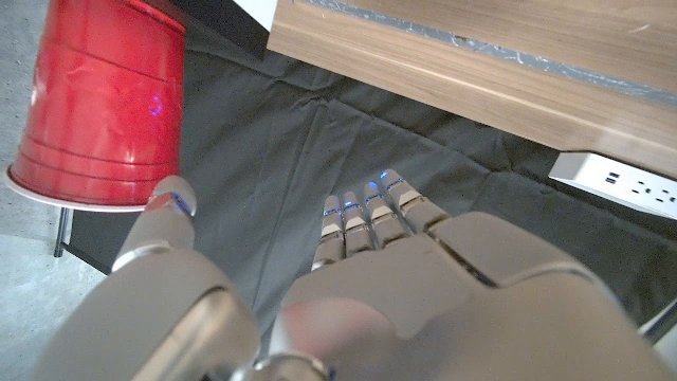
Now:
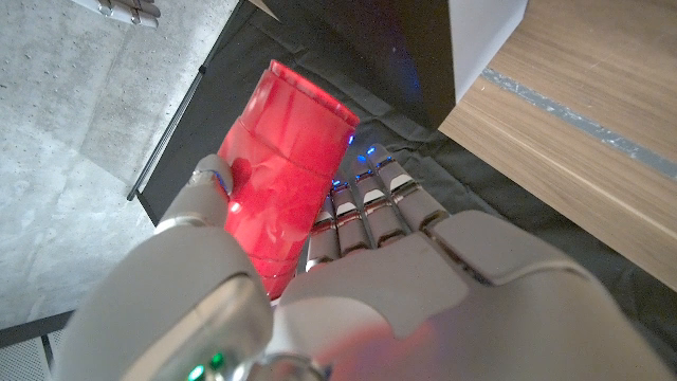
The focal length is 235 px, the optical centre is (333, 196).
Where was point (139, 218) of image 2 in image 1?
[79, 271]
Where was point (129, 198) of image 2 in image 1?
[57, 254]
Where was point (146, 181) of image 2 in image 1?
[69, 231]
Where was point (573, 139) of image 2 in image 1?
[395, 37]
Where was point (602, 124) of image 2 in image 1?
[395, 16]
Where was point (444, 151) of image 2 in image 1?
[345, 90]
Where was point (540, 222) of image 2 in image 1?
[432, 122]
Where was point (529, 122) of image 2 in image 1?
[367, 34]
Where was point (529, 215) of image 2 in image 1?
[423, 119]
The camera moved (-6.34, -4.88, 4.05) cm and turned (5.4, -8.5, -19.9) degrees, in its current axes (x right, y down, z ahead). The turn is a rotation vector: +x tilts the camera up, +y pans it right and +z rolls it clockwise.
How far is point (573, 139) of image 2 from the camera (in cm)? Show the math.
Match in image 1: (395, 37)
Lens distortion: small, but non-square pixels can throw off triangulation
Depth by eye ≈ 20.9 cm
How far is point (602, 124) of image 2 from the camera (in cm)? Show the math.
Match in image 1: (395, 16)
Lens distortion: small, but non-square pixels can throw off triangulation
Depth by eye ≈ 17.2 cm
